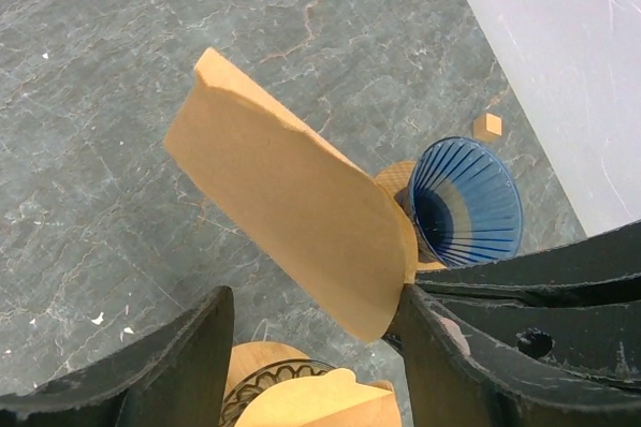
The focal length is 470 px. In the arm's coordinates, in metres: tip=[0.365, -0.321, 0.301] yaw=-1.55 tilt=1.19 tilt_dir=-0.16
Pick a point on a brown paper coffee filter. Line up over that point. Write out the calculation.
Brown paper coffee filter: at (311, 209)
Where the gripper would land: (181, 342)
Offset right in the image ~ -0.004 m
Offset up in the image ~ 0.026 m
Image right, in the arm's axes = (cos(yaw), sin(yaw)) = (cos(-1.55), sin(-1.55)) = (0.021, -1.000)
Image up, in the arm's axes = (-sin(yaw), cos(yaw)) = (1.000, 0.021)
Move = offset right * image right + offset up * image up = -0.004 * (0.021, -1.000) + 0.026 * (1.000, 0.021) = (0.026, 0.005) m
Goal = tip + move = (0.365, -0.321) + (0.026, 0.005) = (0.391, -0.316) m
Length of the move = sqrt(0.026**2 + 0.005**2) = 0.026 m
Lined up before moving (within 0.02 m)? 0.026 >= 0.02, so no
